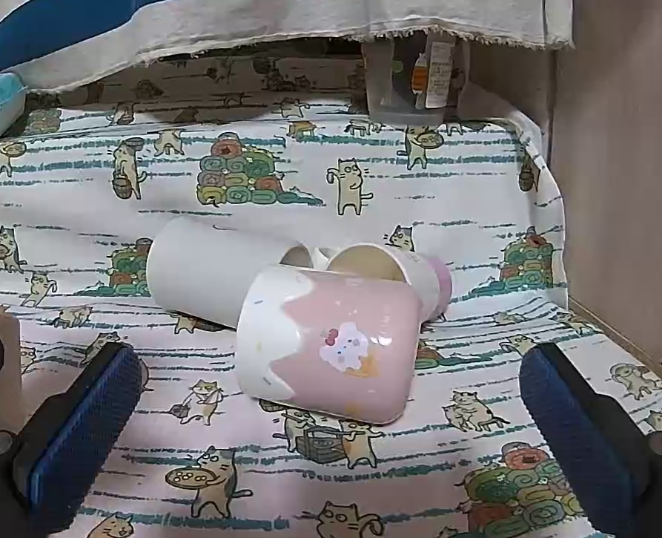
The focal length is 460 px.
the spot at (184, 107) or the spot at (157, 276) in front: The spot at (157, 276)
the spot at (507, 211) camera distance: 439 mm
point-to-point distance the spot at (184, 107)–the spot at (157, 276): 208 mm
